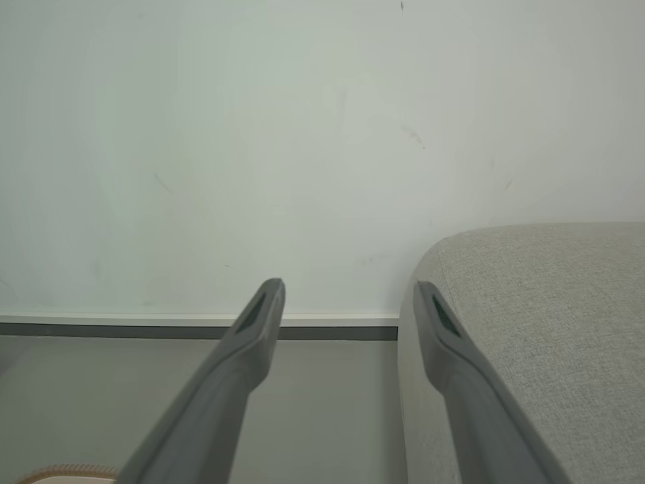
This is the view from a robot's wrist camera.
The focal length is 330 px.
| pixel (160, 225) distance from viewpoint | 0.637 metres |
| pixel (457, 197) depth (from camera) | 0.537 metres |
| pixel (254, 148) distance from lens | 0.545 metres |
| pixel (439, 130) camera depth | 0.494 metres |
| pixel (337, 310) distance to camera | 0.683 metres |
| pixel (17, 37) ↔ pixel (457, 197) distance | 0.717 metres |
